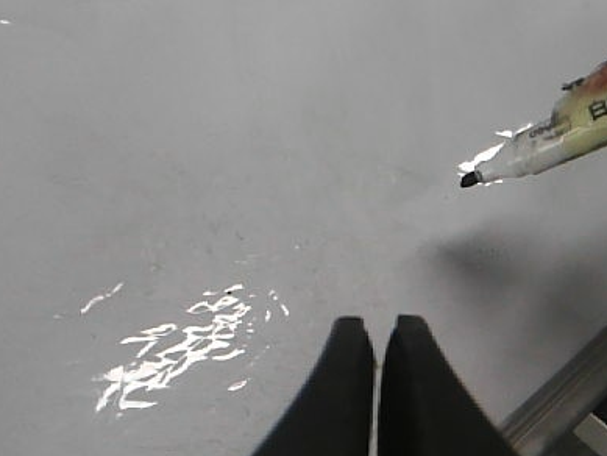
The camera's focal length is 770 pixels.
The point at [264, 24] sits 0.259 m from the camera.
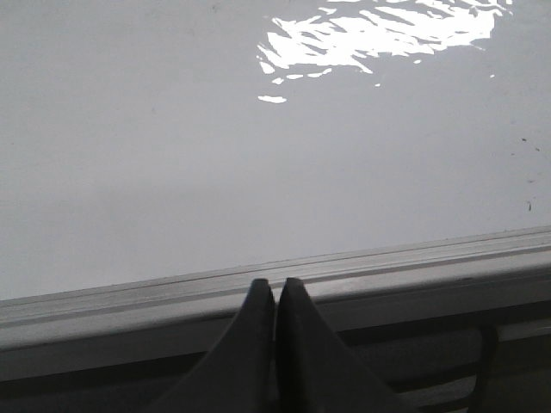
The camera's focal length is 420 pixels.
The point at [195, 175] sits 0.199 m from the camera.
